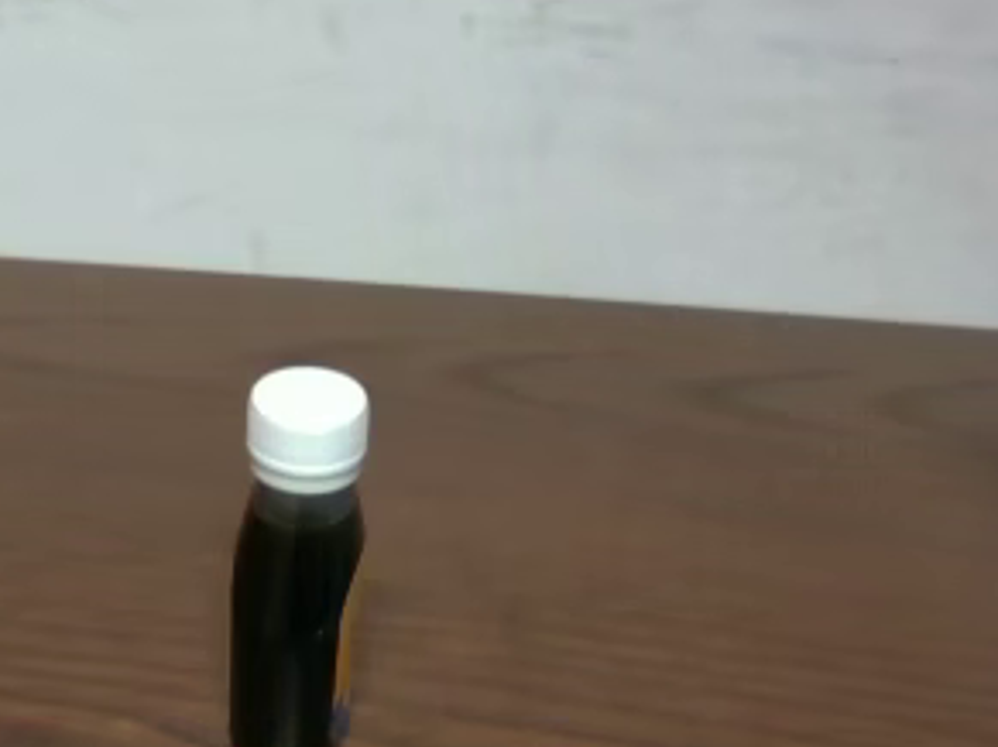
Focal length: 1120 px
Does the white cap at (x=306, y=402) surpass 2 inches in width?
A) Yes
B) No
B)

How far is the white cap at (x=306, y=402) located from the small dark bottle at (x=300, y=543)?
A) 0.7 inches
B) 3.0 inches
C) 0.3 inches
D) 1.4 inches
D)

i need the depth for the small dark bottle at (x=300, y=543)
A) 11.0 inches
B) 22.1 inches
C) 5.5 inches
A)

